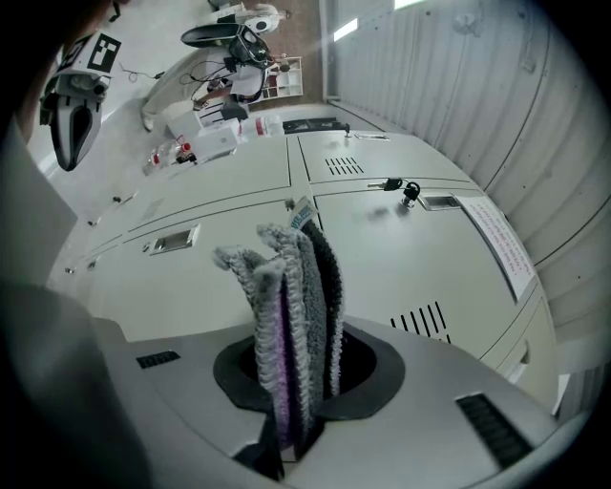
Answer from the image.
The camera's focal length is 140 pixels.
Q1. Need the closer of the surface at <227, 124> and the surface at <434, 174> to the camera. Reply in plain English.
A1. The surface at <434, 174> is closer.

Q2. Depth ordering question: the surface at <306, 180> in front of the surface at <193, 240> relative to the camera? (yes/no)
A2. no

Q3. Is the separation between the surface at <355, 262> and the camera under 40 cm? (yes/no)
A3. yes

